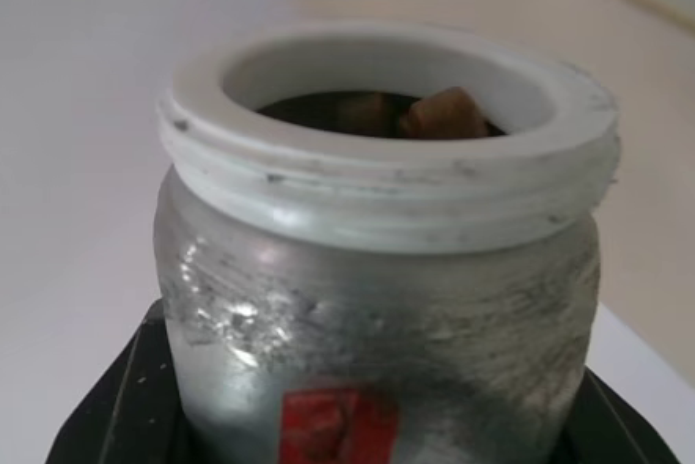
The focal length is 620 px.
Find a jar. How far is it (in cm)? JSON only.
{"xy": [379, 301], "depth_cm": 5.3}
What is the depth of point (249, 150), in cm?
5.2
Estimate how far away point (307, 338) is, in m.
0.054
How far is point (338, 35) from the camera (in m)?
0.067
